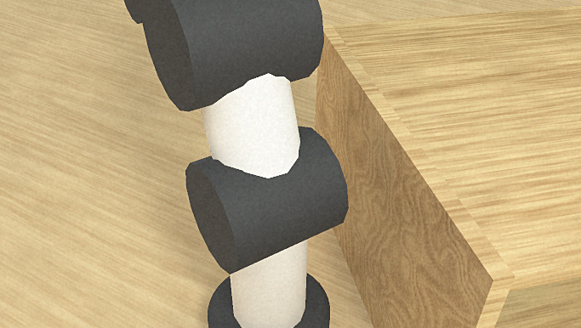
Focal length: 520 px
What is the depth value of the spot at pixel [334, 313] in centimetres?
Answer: 43.1 centimeters
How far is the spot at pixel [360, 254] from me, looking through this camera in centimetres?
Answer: 43.0 centimeters
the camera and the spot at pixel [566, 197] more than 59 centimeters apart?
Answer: no
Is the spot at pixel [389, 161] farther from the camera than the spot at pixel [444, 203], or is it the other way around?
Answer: the spot at pixel [389, 161]
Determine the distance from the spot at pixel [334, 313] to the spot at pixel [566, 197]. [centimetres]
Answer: 21.7 centimeters
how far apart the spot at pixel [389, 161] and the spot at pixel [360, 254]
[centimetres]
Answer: 11.9 centimeters
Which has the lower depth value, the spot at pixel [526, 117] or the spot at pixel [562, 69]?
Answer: the spot at pixel [526, 117]
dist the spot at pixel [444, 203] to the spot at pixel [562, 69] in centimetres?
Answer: 20.5 centimeters
